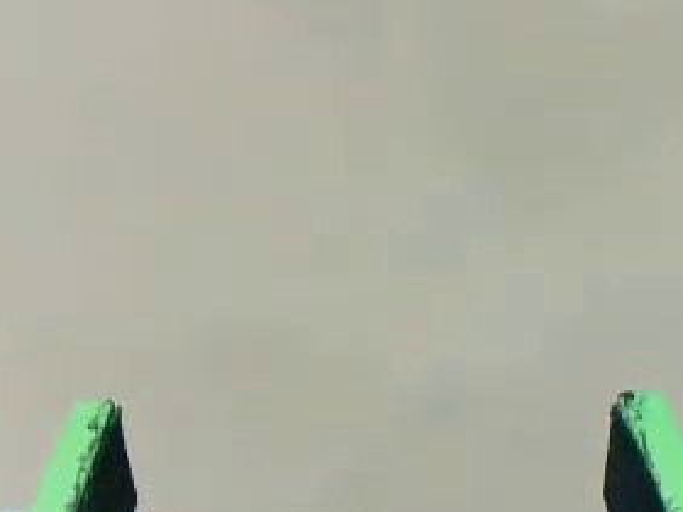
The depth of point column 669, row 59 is 51.4 centimetres.
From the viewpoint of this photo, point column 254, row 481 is 44.9 centimetres away.
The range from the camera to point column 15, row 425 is 46.7 centimetres.
